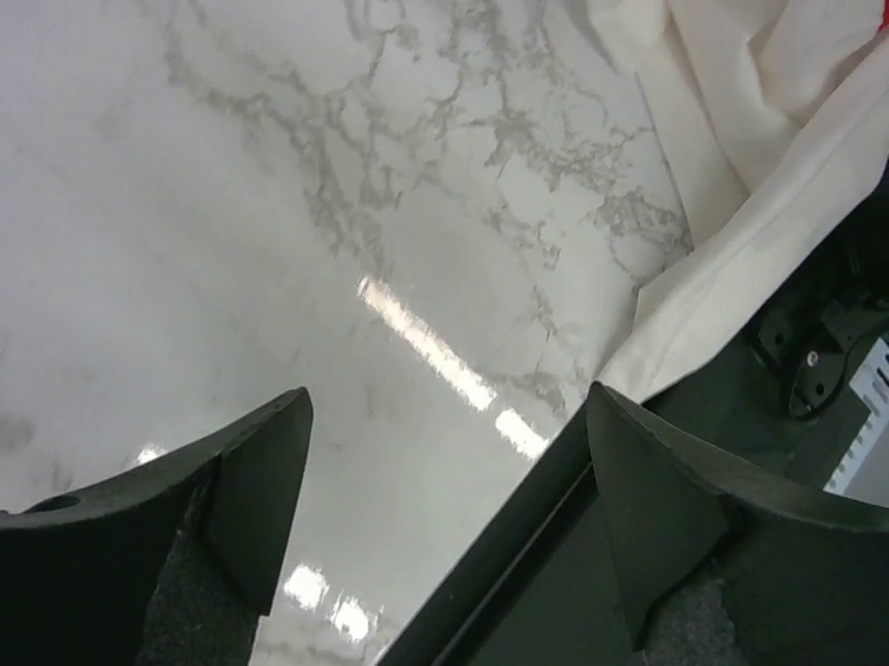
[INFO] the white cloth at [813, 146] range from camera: 243 mm.
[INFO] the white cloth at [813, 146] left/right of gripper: Right.
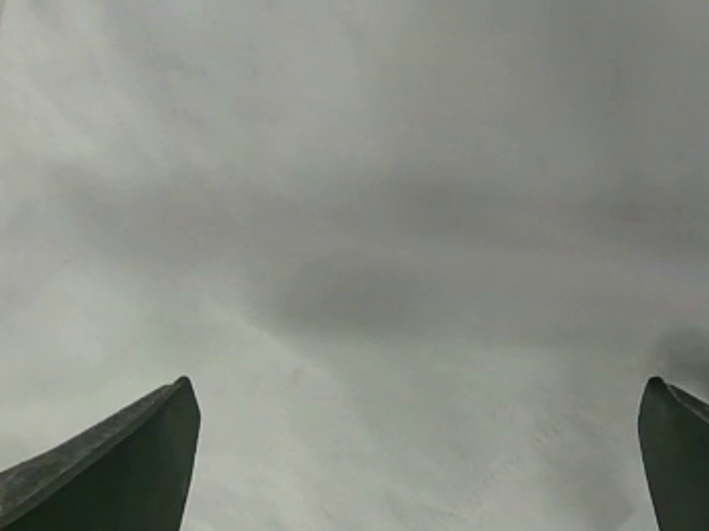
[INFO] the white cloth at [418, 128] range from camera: 159 mm.
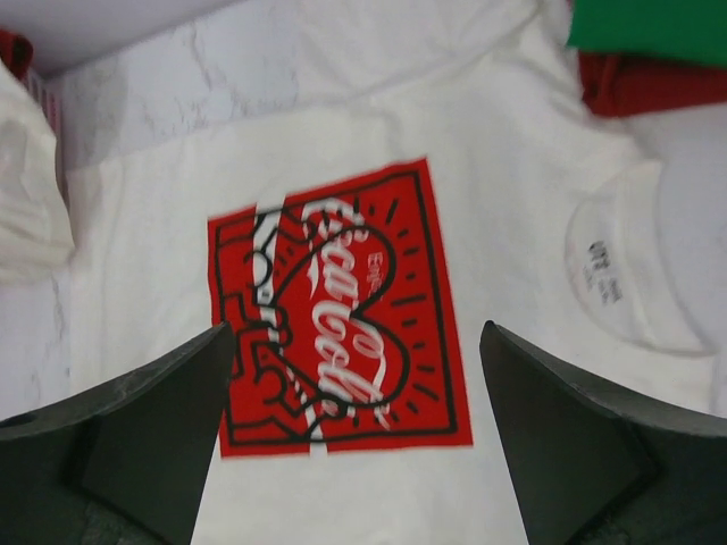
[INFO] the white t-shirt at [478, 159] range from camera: 394 mm.
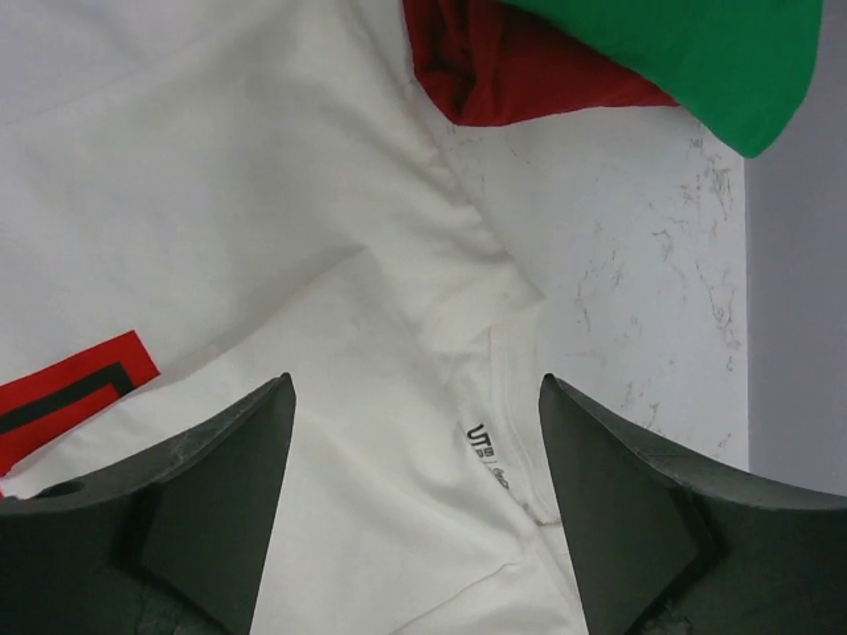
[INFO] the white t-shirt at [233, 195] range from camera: 205 mm.
